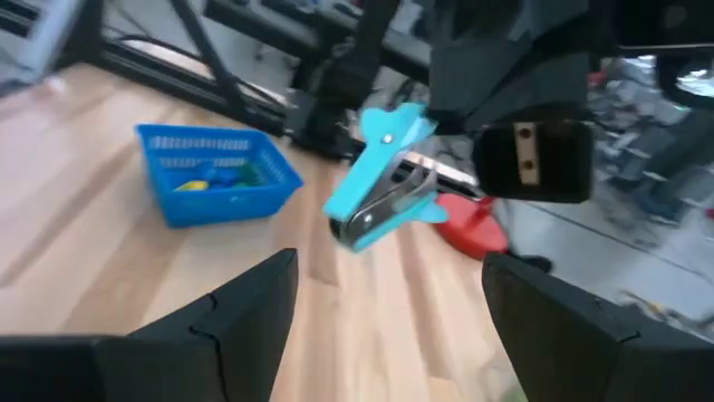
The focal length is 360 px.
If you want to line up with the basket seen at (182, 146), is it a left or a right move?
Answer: left
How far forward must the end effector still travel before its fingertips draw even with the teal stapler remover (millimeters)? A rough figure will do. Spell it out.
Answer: eighteen millimetres
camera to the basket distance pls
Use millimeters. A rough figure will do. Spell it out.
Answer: four hundred twelve millimetres
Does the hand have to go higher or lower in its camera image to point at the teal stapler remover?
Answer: up
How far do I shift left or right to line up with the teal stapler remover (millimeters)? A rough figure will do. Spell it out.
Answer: six millimetres left
